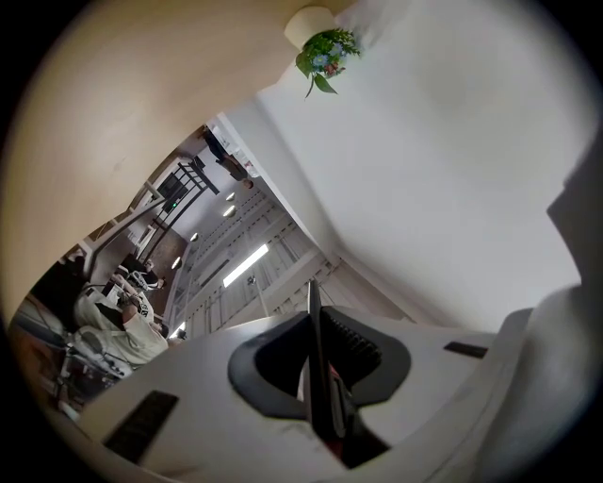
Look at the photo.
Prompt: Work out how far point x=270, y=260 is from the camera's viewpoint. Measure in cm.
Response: Roughly 332.2 cm from the viewpoint.

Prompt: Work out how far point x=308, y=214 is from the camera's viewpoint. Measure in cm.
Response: Roughly 158.4 cm from the viewpoint.

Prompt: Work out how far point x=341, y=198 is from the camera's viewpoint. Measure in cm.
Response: Roughly 101.9 cm from the viewpoint.

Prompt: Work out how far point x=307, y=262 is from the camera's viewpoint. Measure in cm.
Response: Roughly 227.4 cm from the viewpoint.

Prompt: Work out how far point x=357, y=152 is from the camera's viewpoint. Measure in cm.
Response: Roughly 56.4 cm from the viewpoint.

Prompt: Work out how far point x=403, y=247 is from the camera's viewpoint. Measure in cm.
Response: Roughly 78.3 cm from the viewpoint.

